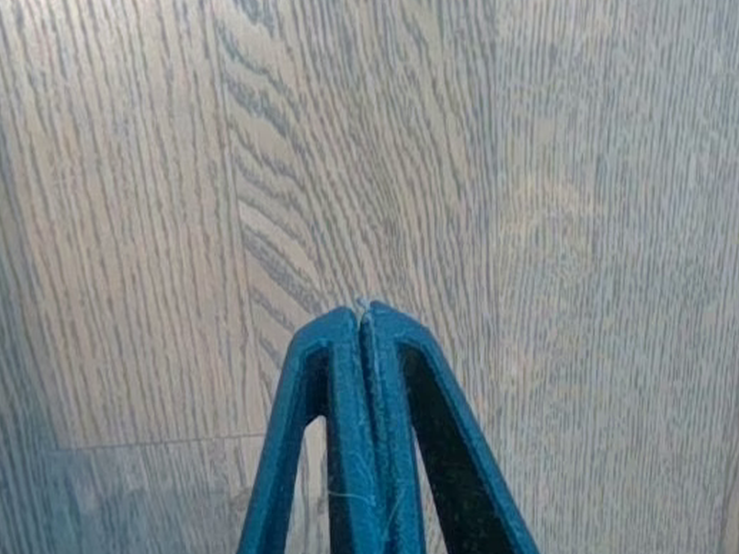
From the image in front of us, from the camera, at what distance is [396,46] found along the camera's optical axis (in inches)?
17.05

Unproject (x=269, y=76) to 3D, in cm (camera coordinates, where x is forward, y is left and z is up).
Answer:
(43.5, 4.8, 9.1)

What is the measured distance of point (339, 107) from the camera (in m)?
0.44

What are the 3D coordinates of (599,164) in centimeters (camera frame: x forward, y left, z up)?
(45.3, -10.7, 5.1)

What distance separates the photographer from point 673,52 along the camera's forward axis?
1.436 ft

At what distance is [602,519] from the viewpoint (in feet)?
1.68

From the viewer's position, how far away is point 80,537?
512 millimetres

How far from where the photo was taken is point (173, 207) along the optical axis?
453 mm

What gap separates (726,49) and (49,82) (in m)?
0.31

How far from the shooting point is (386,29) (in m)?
0.43

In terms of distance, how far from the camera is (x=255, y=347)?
477 mm

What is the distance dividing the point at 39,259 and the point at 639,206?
29.7 cm

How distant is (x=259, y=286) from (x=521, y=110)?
15.1 cm

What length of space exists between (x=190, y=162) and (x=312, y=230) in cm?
6.8

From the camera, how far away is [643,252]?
0.47 metres

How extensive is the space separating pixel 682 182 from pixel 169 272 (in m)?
0.25

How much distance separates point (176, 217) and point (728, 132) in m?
0.26

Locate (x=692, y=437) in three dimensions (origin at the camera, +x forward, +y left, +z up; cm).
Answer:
(49.9, -17.0, -8.7)
